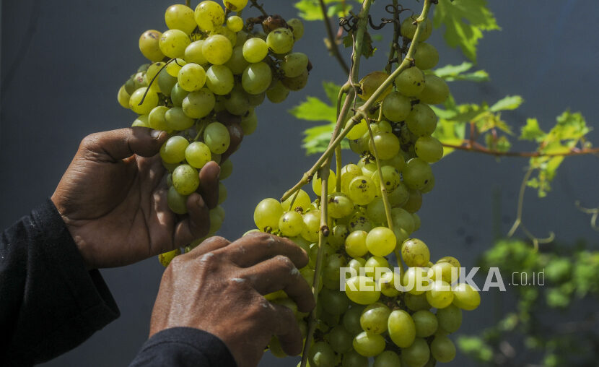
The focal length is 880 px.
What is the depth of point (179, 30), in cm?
65.4
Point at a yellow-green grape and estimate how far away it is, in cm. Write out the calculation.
Position in the image: (401, 329)
Edge pixels: (396, 310), (406, 347)
Span in the image = sqrt((406 - 396)^2 + (347 - 310)^2) = 38 px
Physical span ≈ 2.5 cm
Distance from the camera = focal length * physical span / span in the image = 880 * 2.5 / 38 = 57.9 cm
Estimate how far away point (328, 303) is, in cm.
60.5
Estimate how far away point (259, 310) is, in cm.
56.5
